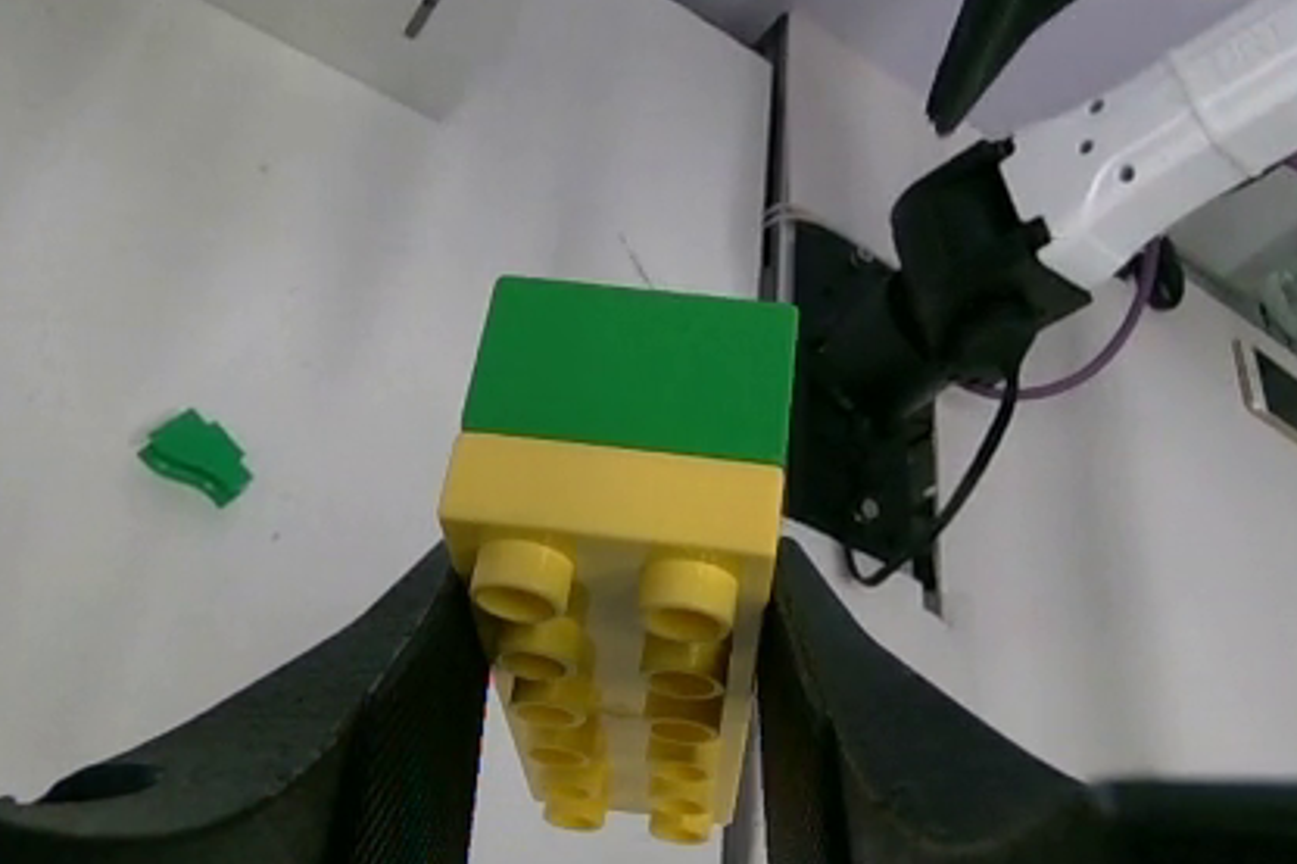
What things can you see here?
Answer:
Yellow and green toy bricks, a small green piece, black gripper fingers, a white and black robot arm, and some cables.
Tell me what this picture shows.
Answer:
A black gripper is holding joined yellow and green toy bricks above a white surface, with a robot arm nearby.
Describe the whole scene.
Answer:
Two black gripper fingers hold a yellow studded toy block joined to a green one over a white surface. A small green piece lies on the surface to the left. On the right is a white and black robot arm on a dark base, with black and purple cables around it.
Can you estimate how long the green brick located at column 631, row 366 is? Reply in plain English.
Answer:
At full length, the green brick located at column 631, row 366 measures close to 31 mm.
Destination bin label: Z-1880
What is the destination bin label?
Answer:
Z-1880
